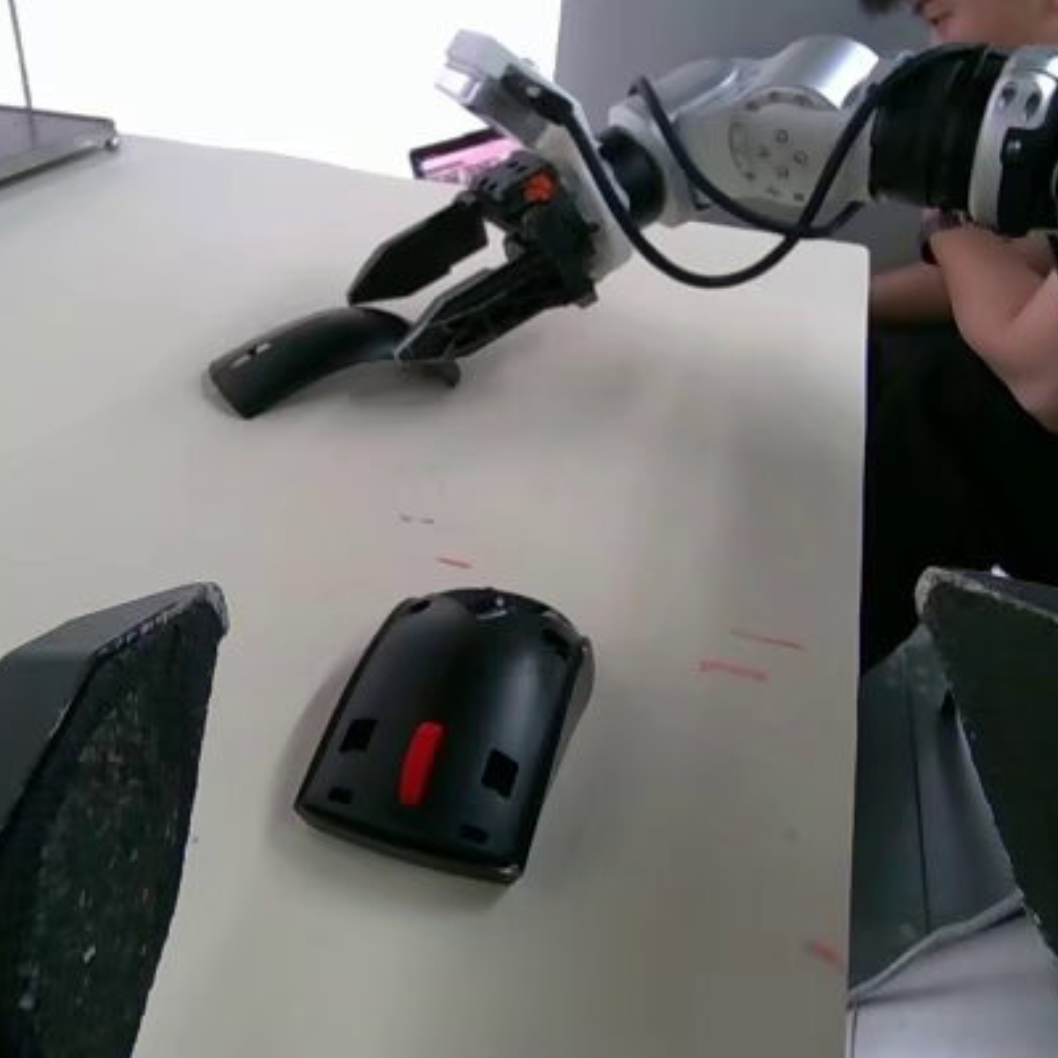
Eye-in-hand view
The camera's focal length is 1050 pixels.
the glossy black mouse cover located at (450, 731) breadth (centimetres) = 5.7
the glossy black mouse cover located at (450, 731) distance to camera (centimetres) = 25.0
